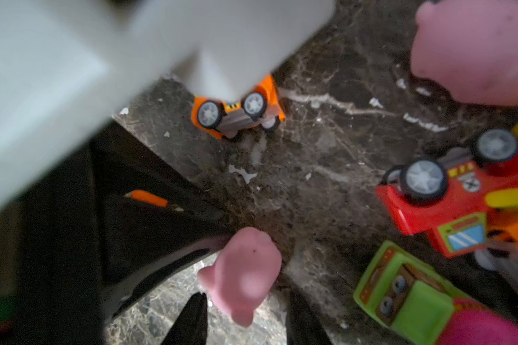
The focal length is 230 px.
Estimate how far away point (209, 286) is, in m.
0.110
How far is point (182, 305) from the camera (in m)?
0.147
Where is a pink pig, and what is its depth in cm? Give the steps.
Location: (238, 280)
Edge pixels: (216, 306), (275, 245)
Apparent span = √((275 - 216)² + (306 - 245)²) = 85 px
True span ≈ 3.8 cm
Distance from the camera = focal length × true span / apparent span = 230 × 3.8 / 85 = 10.3 cm
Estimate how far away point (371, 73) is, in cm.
11.2
